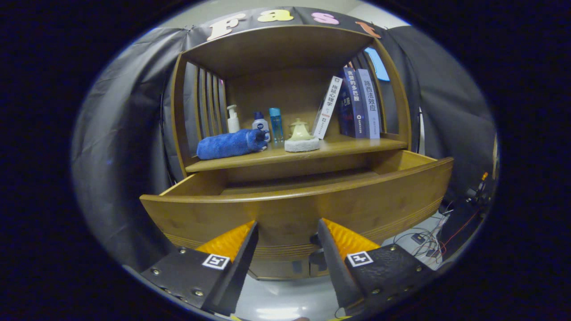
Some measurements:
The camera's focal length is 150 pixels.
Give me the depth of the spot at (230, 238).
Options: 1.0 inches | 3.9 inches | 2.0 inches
3.9 inches
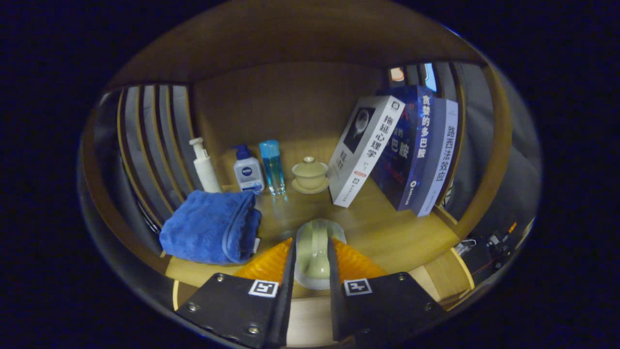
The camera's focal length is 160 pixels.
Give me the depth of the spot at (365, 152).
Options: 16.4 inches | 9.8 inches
9.8 inches
